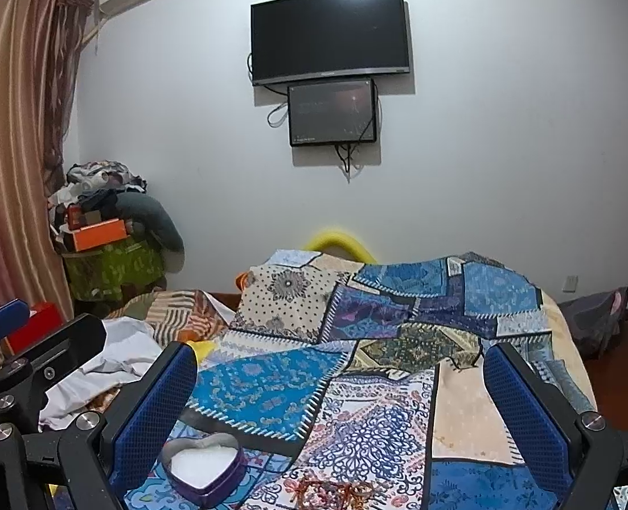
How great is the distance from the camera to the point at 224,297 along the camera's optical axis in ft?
3.967

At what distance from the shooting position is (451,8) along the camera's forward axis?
1.243m

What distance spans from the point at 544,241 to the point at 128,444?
5.937 ft

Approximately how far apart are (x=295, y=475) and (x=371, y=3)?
5.510 feet

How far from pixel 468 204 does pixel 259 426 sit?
4.596 feet

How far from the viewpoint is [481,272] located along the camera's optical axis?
0.866 m

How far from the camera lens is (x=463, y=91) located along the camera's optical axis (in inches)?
53.33

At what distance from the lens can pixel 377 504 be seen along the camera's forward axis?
26.2 cm

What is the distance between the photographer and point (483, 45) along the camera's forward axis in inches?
49.73

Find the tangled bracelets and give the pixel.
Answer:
(333, 498)

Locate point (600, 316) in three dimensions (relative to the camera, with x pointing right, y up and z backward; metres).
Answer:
(1.318, -0.296, -1.214)

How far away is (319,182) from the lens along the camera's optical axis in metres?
1.638

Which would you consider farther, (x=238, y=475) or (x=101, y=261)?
(x=101, y=261)

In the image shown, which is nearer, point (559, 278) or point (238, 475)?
point (238, 475)

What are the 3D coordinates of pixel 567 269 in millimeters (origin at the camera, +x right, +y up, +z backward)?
(1283, -80, -1454)

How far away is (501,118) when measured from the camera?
1.343 metres

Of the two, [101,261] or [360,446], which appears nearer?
[360,446]

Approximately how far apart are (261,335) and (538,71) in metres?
1.610
